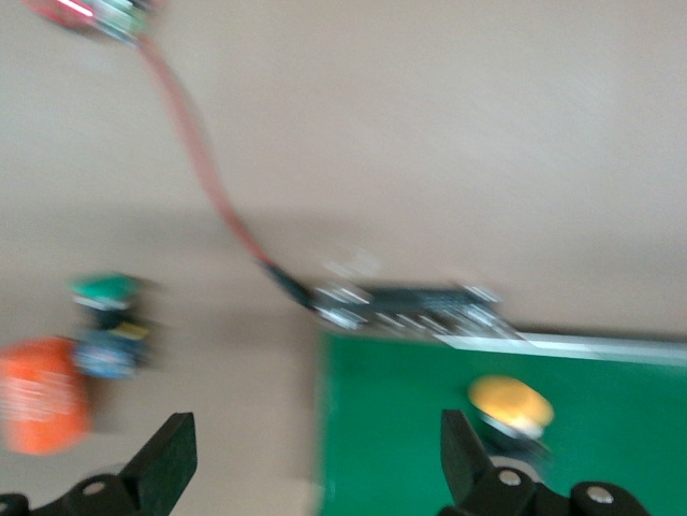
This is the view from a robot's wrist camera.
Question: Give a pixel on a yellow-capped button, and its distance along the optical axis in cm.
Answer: (511, 406), 27.0 cm

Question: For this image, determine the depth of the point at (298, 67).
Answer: 30.1 cm

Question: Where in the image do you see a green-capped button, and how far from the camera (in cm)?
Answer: (106, 320), 32.3 cm

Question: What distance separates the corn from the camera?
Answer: corn not visible

